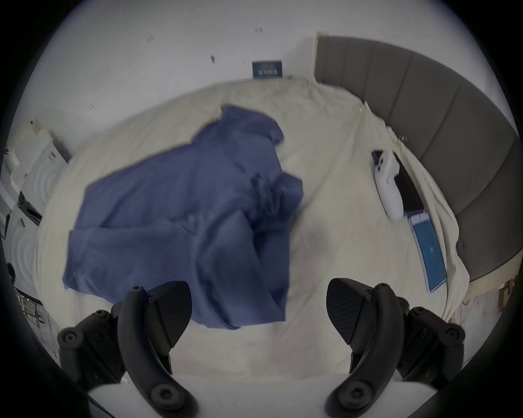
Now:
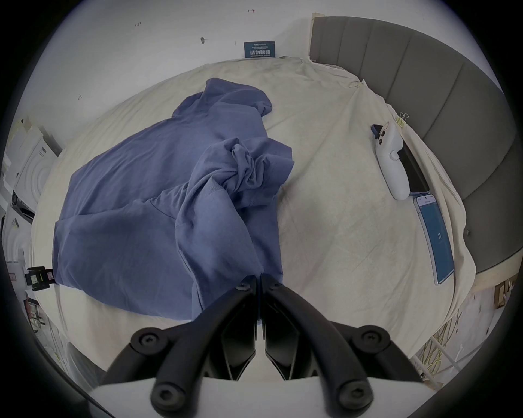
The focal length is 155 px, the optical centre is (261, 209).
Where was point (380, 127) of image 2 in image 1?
[380, 153]
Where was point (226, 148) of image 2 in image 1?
[249, 182]
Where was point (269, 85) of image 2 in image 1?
[279, 112]
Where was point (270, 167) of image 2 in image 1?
[285, 198]
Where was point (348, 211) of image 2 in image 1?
[348, 232]
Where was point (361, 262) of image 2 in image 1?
[358, 275]
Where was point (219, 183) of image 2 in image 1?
[243, 211]
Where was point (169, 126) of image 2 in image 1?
[188, 152]
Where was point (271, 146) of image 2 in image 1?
[285, 179]
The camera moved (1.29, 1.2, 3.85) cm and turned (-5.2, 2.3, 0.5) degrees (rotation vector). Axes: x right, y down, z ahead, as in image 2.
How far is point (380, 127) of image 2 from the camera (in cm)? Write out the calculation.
Same point in image 1: (380, 153)
Lens distortion: too large to triangulate
Estimated depth: about 22.7 cm
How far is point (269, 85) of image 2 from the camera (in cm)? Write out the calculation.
Same point in image 1: (279, 112)
Lens distortion: too large to triangulate
Estimated depth: about 31.5 cm
